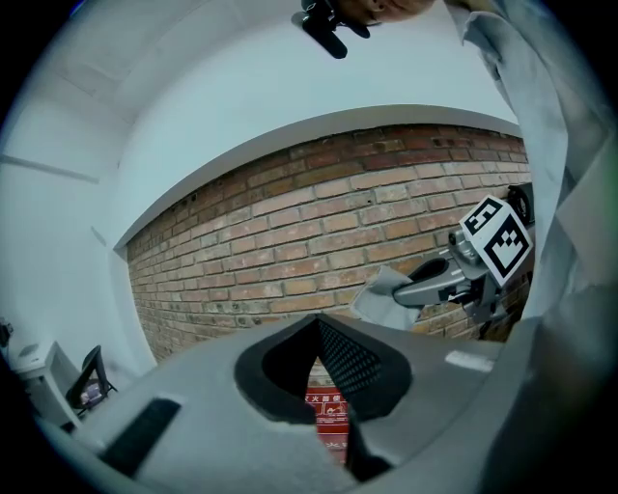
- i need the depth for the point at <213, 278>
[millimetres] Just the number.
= 544
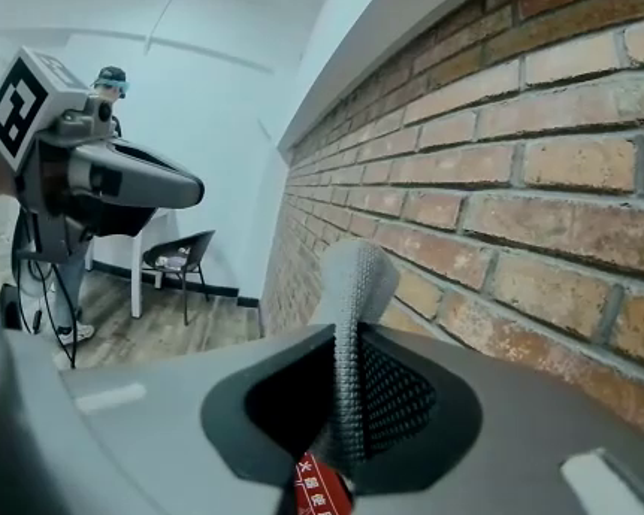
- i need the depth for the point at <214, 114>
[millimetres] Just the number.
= 1611
